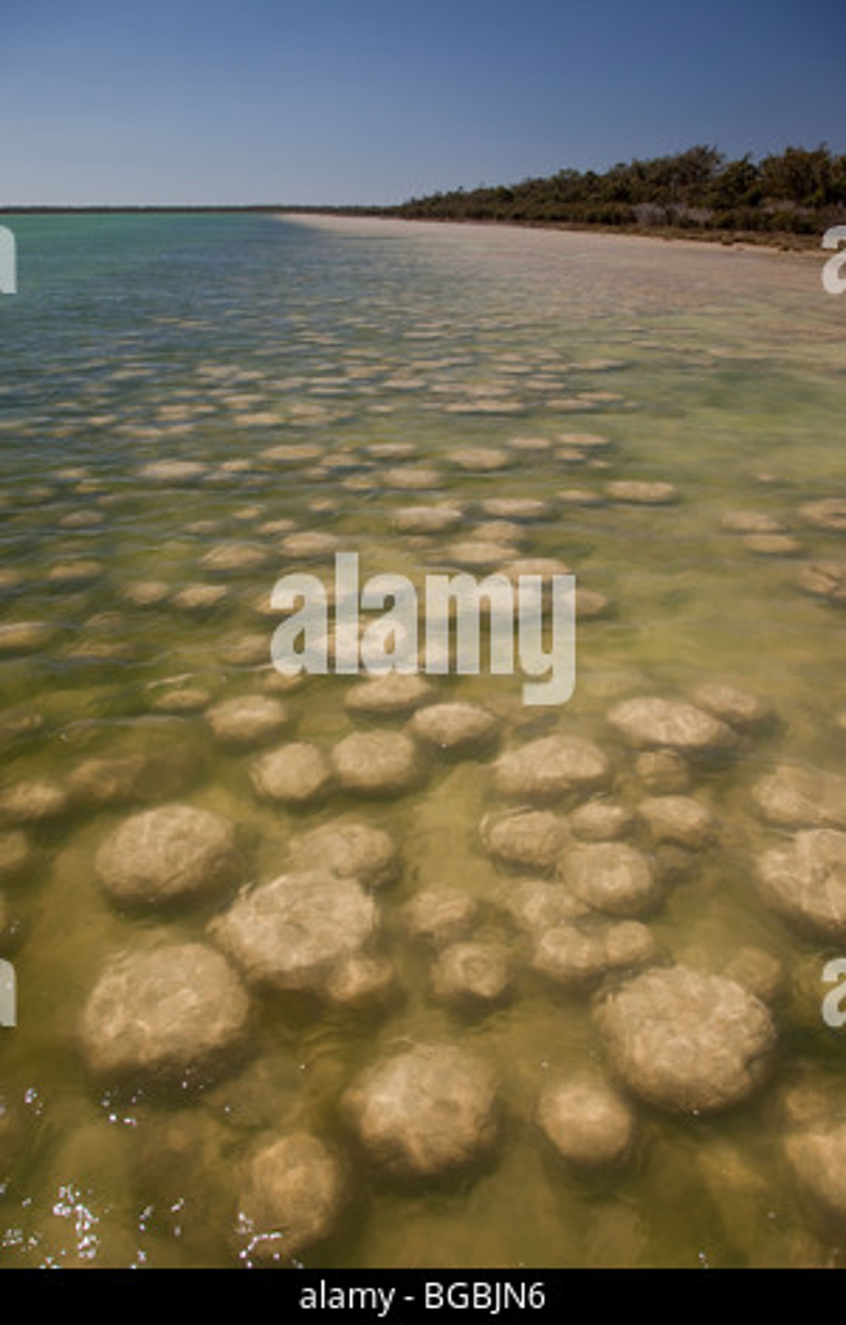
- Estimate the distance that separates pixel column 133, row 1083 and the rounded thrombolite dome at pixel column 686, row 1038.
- 213.1 cm
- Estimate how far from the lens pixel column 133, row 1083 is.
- 355.2 cm
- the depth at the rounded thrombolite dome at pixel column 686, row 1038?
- 364.6 cm
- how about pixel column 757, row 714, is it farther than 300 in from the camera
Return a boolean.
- False
